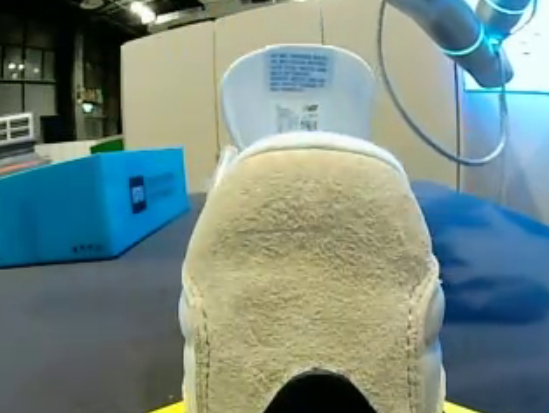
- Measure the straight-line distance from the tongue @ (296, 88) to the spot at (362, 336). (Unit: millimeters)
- About 140 mm
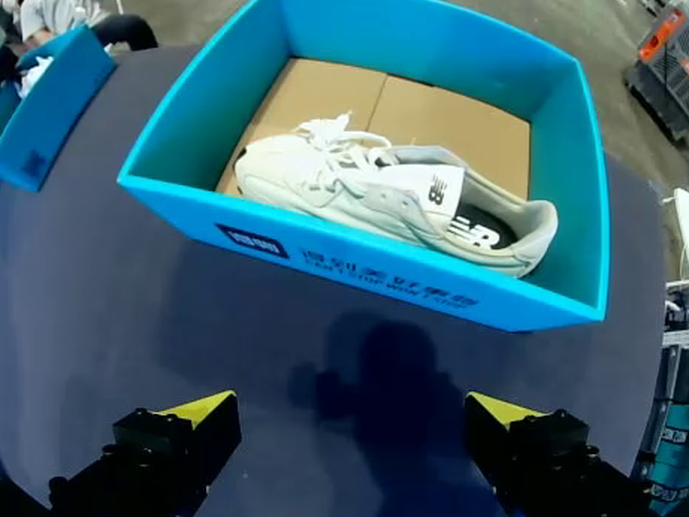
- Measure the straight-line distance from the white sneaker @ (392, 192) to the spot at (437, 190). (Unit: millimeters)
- About 35 mm
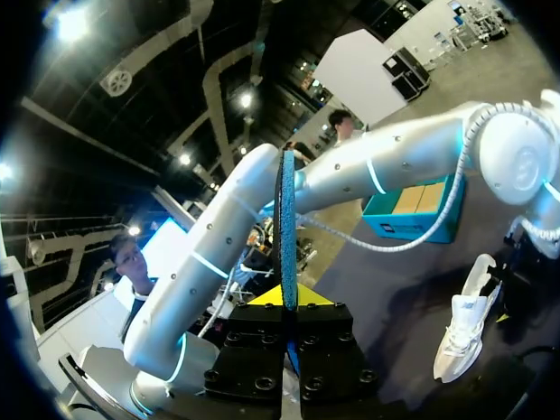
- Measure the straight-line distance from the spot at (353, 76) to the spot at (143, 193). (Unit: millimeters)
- About 7726 mm
